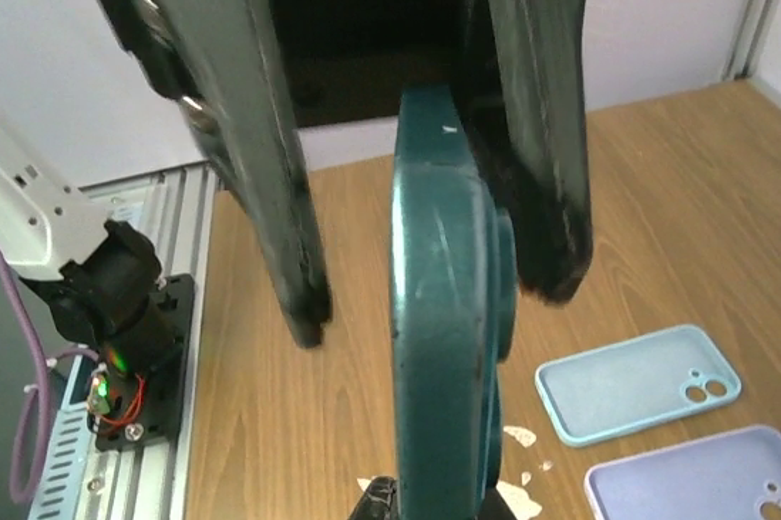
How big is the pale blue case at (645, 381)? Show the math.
True size ≈ 15.4 cm
Edge pixels: (546, 410), (724, 359)
Apparent size = √((724 - 546)² + (410 - 359)²) = 185 px
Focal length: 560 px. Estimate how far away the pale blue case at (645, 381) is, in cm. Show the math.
Distance from the camera = focal length · true size / apparent size = 560 · 15.4 / 185 = 46.6 cm
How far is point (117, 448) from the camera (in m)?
0.470
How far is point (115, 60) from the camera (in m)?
0.624
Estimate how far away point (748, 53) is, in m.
0.731
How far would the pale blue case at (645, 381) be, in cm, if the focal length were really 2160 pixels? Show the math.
Distance from the camera = focal length · true size / apparent size = 2160 · 15.4 / 185 = 179.8 cm
